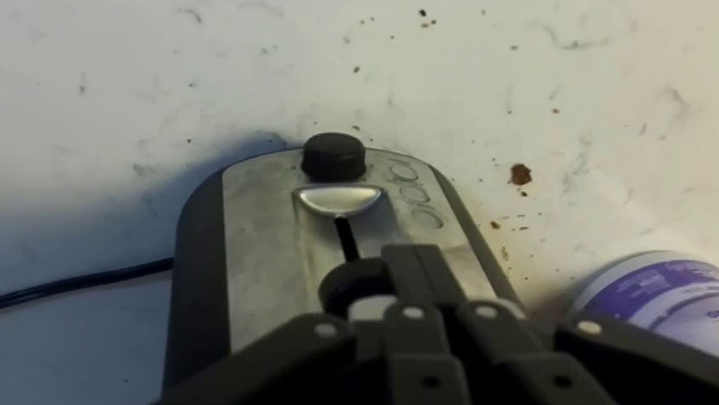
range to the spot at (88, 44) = 284 mm
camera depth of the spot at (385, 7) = 303 mm
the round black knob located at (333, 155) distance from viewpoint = 288 mm
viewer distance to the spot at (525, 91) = 336 mm
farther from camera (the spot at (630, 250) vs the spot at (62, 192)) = The spot at (630, 250)
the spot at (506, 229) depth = 373 mm
